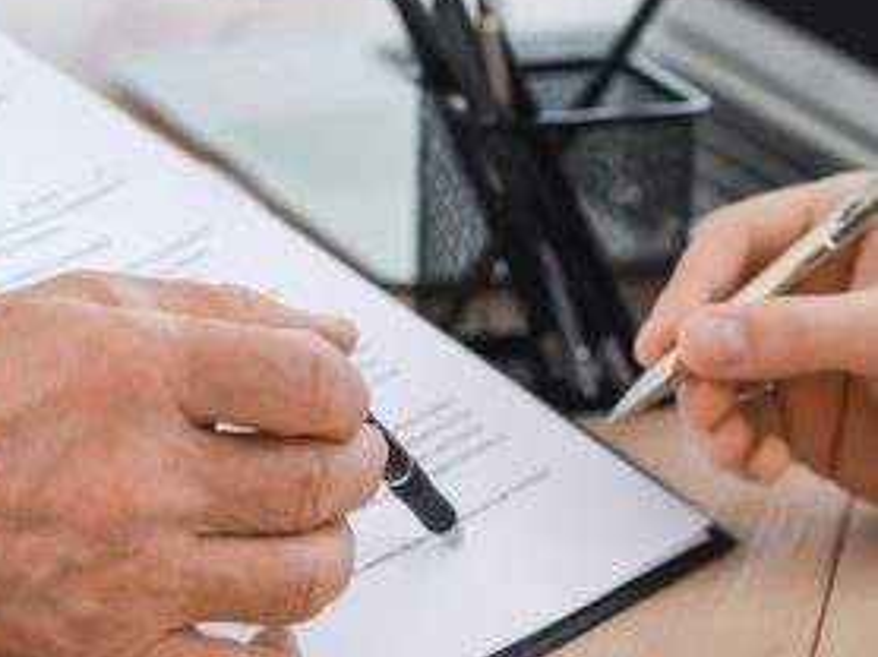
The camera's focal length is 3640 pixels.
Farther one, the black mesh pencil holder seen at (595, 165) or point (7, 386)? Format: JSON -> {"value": "black mesh pencil holder seen at (595, 165)"}
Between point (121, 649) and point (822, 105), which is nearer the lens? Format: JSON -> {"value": "point (121, 649)"}
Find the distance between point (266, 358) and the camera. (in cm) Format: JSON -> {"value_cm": 108.6}
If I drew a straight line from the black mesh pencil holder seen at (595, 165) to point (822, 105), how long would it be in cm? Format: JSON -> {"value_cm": 24.4}
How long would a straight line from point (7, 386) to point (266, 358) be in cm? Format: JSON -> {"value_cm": 7.8}
